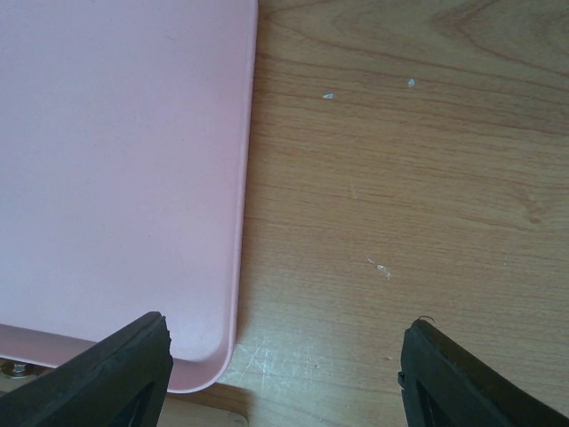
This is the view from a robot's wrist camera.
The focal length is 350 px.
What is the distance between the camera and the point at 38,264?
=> 19.7 cm
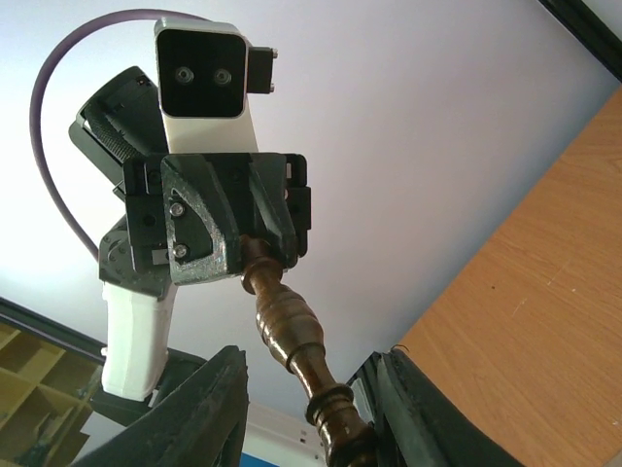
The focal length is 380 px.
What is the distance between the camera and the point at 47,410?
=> 233.1 cm
